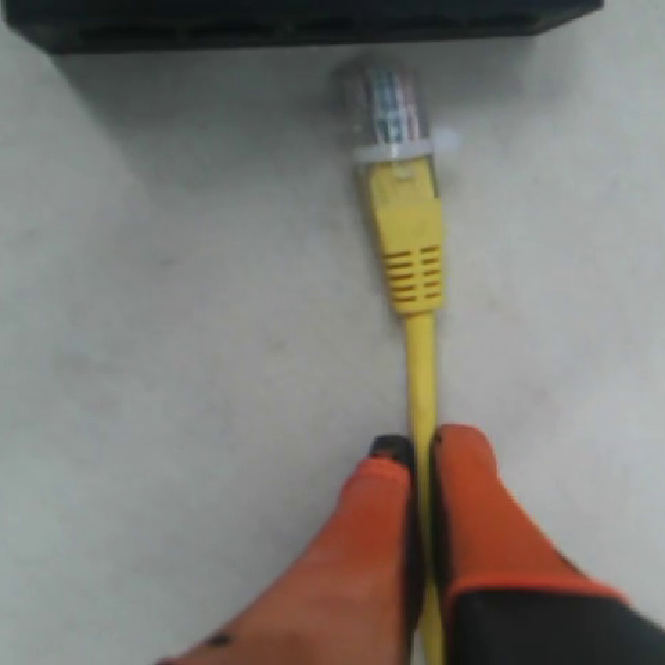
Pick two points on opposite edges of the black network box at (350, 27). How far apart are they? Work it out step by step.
Physical span ≈ 8.5 cm
Edges: (11, 27), (553, 27)
Span in pixels = 553 - 11 = 542 px
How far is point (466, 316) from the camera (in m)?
0.14
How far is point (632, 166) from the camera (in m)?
0.14
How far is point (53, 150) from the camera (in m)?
0.11
